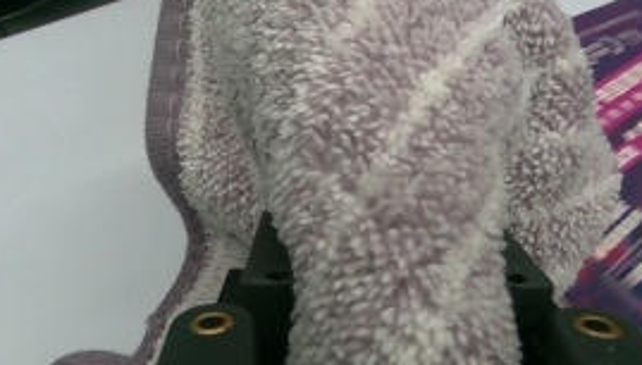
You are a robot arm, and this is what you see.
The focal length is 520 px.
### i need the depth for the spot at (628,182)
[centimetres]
Looks like 20.7 centimeters.

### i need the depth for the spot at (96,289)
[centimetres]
Looks like 19.8 centimeters.

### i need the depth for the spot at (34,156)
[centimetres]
Looks like 25.2 centimeters.

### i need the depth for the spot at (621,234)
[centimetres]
Looks like 18.9 centimeters.

